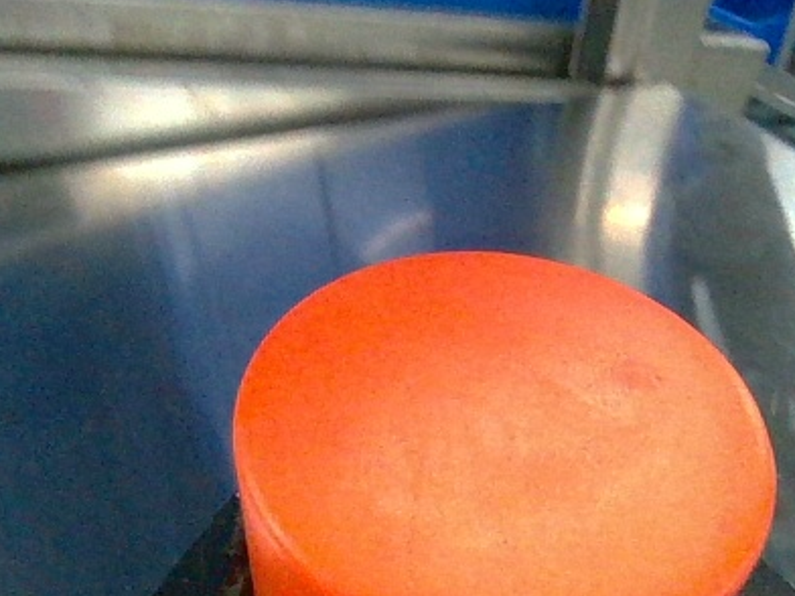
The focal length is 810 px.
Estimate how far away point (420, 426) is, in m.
0.067
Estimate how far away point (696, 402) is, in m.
0.071
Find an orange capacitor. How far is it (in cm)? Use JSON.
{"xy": [506, 469], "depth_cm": 6.5}
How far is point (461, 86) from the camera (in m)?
0.500
